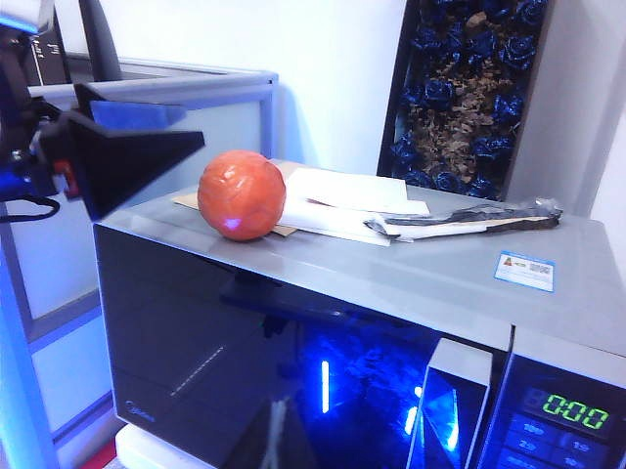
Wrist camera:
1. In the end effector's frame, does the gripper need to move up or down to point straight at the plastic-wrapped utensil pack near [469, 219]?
Down.
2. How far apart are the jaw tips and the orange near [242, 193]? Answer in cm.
About 27.3 centimeters.
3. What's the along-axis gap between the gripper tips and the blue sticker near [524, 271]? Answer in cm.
About 24.8 centimeters.
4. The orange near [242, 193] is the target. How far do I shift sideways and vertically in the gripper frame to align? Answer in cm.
Left 5.8 centimeters / down 7.7 centimeters.
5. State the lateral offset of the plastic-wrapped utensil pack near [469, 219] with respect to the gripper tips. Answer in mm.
Right 155 millimeters.
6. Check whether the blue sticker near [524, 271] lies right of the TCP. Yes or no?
Yes.
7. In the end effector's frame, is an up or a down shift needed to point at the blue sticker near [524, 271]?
Down.
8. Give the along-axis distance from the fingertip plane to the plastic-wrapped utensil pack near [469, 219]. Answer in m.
About 0.336 meters.
